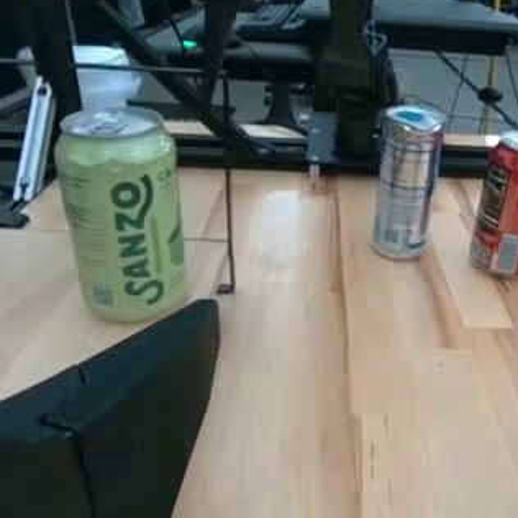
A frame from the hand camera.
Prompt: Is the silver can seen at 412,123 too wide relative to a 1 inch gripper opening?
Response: Yes

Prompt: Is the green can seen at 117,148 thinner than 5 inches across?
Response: Yes

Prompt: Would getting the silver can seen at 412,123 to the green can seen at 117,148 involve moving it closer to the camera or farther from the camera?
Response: closer

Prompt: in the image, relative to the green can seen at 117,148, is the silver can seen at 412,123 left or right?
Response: right

